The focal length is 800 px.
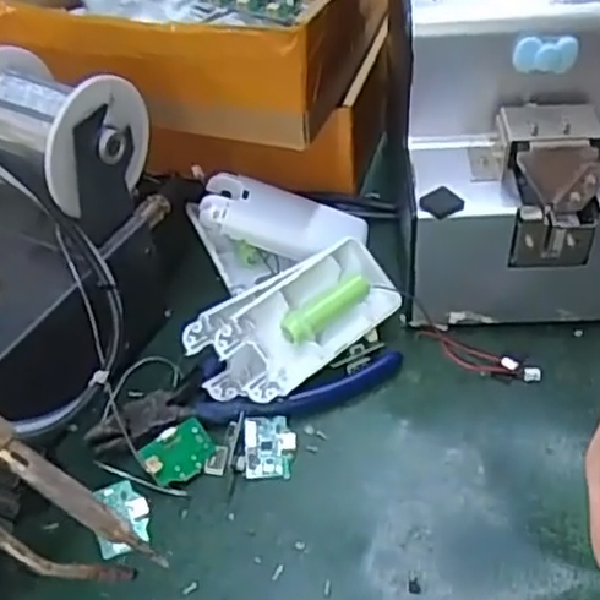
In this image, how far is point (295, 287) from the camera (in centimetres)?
39.6

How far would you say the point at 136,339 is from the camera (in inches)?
16.55

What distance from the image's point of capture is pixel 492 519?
34.4 centimetres

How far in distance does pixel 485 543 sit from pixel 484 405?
74mm

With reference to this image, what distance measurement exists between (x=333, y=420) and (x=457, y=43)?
18.6 cm

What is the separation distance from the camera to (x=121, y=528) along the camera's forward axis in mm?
236

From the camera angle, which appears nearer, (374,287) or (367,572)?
(367,572)

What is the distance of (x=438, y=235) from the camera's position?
37.2cm

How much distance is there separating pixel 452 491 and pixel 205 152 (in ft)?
0.780

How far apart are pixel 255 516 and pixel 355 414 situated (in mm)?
70

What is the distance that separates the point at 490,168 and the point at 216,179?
154 mm

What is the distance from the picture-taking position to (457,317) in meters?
0.411

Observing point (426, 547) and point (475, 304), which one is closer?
point (426, 547)

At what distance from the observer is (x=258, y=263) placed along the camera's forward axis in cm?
45.0

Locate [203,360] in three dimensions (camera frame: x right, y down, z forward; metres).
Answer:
(-0.047, 0.030, 0.399)

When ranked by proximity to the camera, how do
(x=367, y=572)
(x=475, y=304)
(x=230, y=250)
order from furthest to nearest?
(x=230, y=250) → (x=475, y=304) → (x=367, y=572)

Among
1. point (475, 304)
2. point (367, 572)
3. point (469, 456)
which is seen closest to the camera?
point (367, 572)

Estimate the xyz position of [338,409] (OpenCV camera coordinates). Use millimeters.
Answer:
(19, 53, 389)

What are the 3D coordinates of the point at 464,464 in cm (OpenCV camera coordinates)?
(7.5, 7.5, 36.3)

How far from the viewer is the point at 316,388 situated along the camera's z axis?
0.386 metres

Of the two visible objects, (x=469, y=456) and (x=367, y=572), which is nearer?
(x=367, y=572)

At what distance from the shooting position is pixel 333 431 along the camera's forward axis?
15.03 inches
